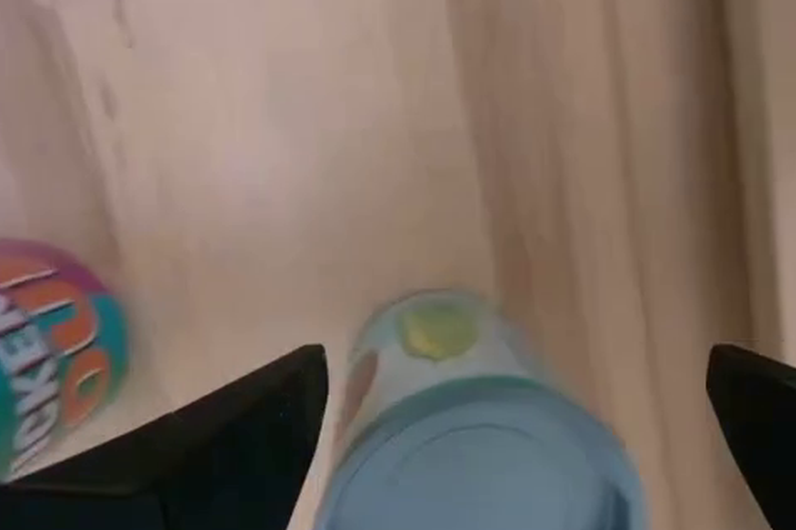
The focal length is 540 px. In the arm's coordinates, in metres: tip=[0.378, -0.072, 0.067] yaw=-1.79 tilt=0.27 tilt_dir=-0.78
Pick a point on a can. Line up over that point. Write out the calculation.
Can: at (35, 327)
Going straight down, the gripper lands at: (531, 362)
Offset right in the image ≈ -0.115 m
Offset up in the image ≈ 0.001 m
Image right, in the arm's axes = (cos(yaw), sin(yaw)) = (cos(-1.79), sin(-1.79)) = (-0.217, -0.976)
Image up, in the arm's axes = (-sin(yaw), cos(yaw)) = (0.976, -0.217)
Move = offset right × image right + offset up × image up = -0.115 × (-0.217, -0.976) + 0.001 × (0.976, -0.217) = (0.026, 0.112) m
Target = tip + move = (0.378, -0.072) + (0.026, 0.112) = (0.404, 0.040) m
Length of the move = √(0.026² + 0.112²) = 0.115 m
Lined up before the move (within 0.02 m)? 0.115 ≥ 0.02, so no
